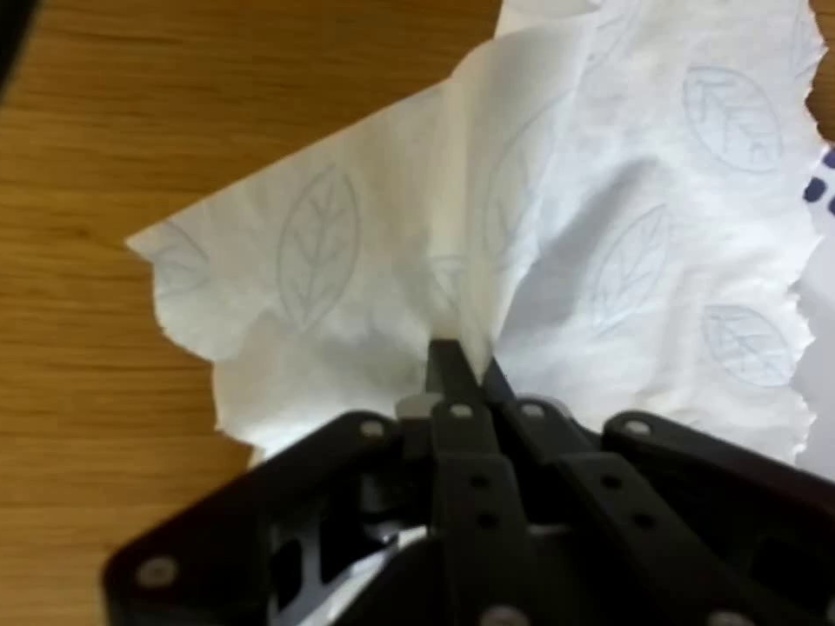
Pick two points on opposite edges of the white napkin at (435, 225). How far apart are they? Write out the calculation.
Real span ≈ 17.8 cm
Edges: (165, 222), (813, 230)
Span in the image = √((813 - 165)² + (230 - 222)²) = 648 px
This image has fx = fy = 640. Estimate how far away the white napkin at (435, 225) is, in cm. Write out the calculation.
Depth = focal length × real span / span in the image = 640 × 17.8 / 648 = 17.6 cm
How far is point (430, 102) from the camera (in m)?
0.155
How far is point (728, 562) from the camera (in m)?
0.105
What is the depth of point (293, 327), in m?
0.163
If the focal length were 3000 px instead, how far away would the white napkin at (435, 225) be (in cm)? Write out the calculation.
Depth = focal length × real span / span in the image = 3000 × 17.8 / 648 = 82.4 cm
